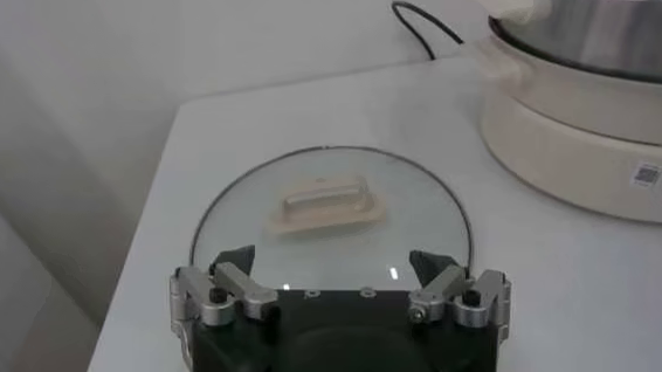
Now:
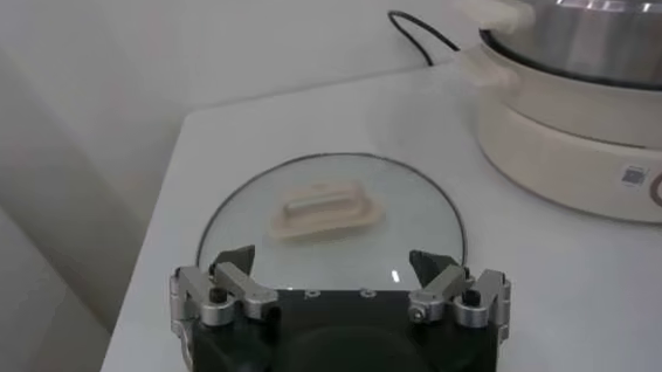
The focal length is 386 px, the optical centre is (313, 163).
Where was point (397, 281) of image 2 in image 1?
[395, 278]
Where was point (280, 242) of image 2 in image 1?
[279, 238]
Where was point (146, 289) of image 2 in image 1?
[137, 285]
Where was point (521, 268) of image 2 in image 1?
[528, 268]
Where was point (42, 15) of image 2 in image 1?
out of view
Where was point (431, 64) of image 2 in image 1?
[433, 58]
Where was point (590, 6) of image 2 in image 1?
out of view
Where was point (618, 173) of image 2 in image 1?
[630, 172]
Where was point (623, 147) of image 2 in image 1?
[638, 145]
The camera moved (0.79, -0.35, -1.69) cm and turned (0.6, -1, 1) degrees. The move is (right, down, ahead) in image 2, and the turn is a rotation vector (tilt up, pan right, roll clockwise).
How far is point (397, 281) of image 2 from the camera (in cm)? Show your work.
In image 1: (395, 278)
Lens distortion: small
Without the rotation = (395, 278) rotated by (-0.6, 1, -1) degrees = (404, 281)
Disparity in x = 404 - 397 = 7 px, too small to triangulate
Depth by eye ~ 36.1 cm
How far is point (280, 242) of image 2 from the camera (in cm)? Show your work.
In image 1: (279, 238)
Lens distortion: small
Without the rotation = (279, 238) rotated by (-0.6, 1, -1) degrees = (287, 243)
Disparity in x = 287 - 280 = 7 px, too small to triangulate
Depth by eye ~ 41.3 cm
